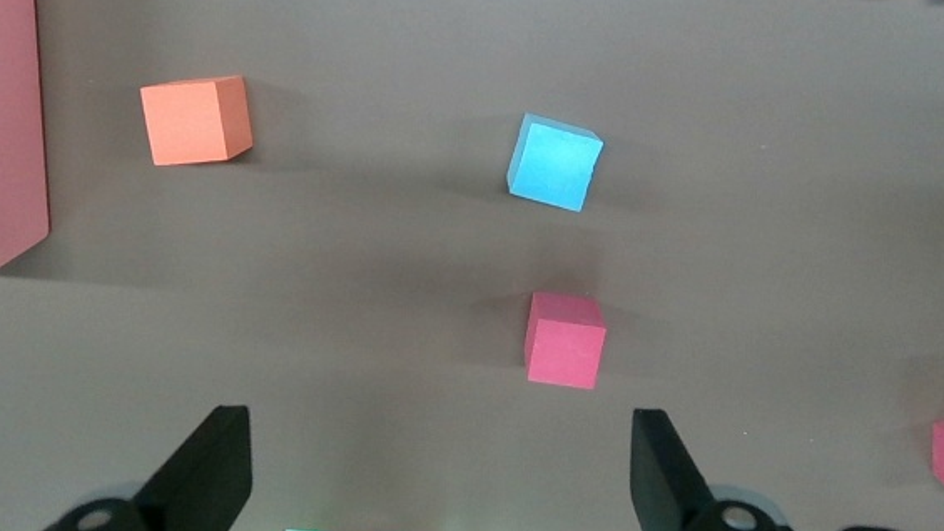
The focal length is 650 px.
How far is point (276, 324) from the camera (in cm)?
61.1
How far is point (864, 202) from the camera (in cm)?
57.8
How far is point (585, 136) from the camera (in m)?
0.516
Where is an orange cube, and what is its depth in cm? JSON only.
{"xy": [196, 117], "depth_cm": 50.4}
